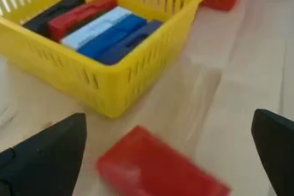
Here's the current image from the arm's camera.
tool tip to the red flat block at (163, 178)	4.4 centimetres
tool tip to the yellow tray at (86, 83)	6.9 centimetres
